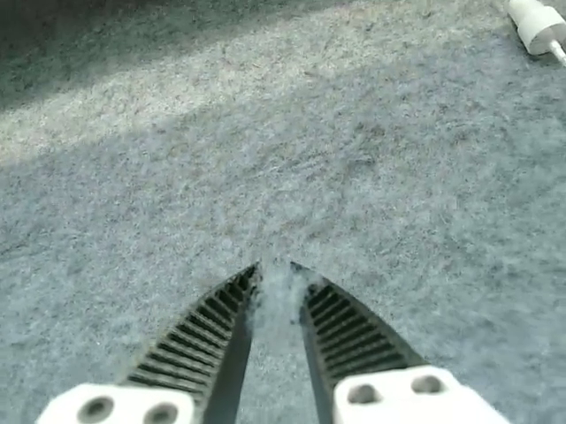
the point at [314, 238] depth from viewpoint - 0.217 metres
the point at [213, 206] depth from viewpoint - 0.235 metres
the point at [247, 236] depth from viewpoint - 0.224 metres
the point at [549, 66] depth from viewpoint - 0.240 metres
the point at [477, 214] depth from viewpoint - 0.210 metres
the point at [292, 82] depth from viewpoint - 0.264 metres
